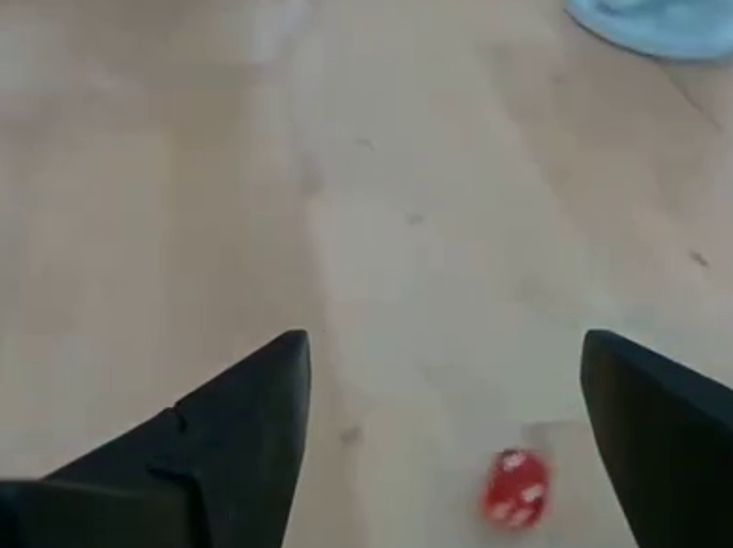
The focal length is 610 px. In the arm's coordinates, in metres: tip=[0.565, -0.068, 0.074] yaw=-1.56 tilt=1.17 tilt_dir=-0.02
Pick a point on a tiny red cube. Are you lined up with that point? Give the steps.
Tiny red cube: at (515, 488)
Spot straight below the gripper: (414, 503)
Error right in the image ≈ 0.024 m
Error up in the image ≈ 0.002 m
Image right, in the arm's axes = (cos(yaw), sin(yaw)) = (cos(-1.56), sin(-1.56)) = (0.011, -1.000)
Image up, in the arm's axes = (-sin(yaw), cos(yaw)) = (1.000, 0.011)
Move = error right × image right + error up × image up = 0.024 × (0.011, -1.000) + 0.002 × (1.000, 0.011) = (0.002, -0.024) m
Target = tip + move = (0.565, -0.068) + (0.002, -0.024) = (0.567, -0.092) m
Length of the move = √(0.002² + (-0.024)²) = 0.024 m
Lined up (within 0.02 m)? 0.024 ≥ 0.02, so no
